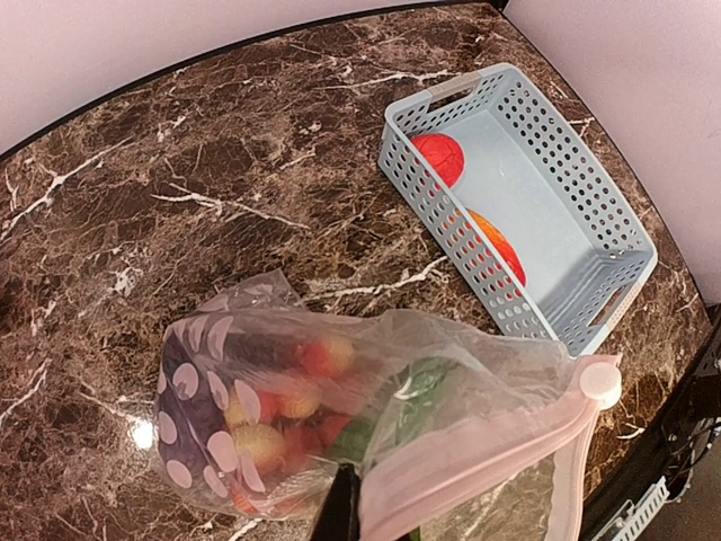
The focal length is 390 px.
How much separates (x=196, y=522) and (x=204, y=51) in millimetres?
553

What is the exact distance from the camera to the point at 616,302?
326mm

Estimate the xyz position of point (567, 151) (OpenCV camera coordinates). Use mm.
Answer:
(257, -143, 394)

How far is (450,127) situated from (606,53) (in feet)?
1.252

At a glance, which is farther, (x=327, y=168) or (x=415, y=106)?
(x=327, y=168)

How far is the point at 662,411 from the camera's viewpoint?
1.264 ft

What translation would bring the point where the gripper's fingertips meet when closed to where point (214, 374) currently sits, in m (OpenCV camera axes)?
(-0.102, 0.021, 0.172)

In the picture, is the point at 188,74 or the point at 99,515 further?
the point at 188,74

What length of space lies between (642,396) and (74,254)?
692mm

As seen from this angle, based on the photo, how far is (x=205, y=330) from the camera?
0.917ft

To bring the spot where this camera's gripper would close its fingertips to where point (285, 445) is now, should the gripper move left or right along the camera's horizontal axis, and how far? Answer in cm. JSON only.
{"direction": "left", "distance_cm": 4.5}

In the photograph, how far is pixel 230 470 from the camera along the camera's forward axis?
0.242m

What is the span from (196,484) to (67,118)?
1.465 ft

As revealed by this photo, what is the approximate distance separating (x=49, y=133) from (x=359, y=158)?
39.7 cm

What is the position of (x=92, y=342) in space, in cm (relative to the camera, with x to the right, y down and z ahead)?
(-24.7, 6.7, 31.0)

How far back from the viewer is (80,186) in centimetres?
35.0

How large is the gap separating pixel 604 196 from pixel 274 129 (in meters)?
0.391

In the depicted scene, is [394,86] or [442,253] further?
[394,86]

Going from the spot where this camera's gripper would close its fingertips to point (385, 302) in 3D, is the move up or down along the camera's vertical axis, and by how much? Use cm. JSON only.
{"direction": "up", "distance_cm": 2.5}

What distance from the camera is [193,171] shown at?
0.377 meters

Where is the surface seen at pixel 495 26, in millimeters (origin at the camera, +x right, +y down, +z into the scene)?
(251, -426, 546)

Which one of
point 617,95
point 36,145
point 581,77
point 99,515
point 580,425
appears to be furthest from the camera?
point 581,77

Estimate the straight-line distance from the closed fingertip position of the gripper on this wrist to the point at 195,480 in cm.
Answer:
23.0

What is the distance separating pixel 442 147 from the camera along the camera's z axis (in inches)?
14.02

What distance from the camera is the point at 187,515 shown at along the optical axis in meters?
0.280

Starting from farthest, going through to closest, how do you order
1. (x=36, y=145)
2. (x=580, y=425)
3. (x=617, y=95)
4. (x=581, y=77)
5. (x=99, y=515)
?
(x=581, y=77) → (x=617, y=95) → (x=36, y=145) → (x=99, y=515) → (x=580, y=425)

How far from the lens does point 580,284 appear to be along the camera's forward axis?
0.404 metres
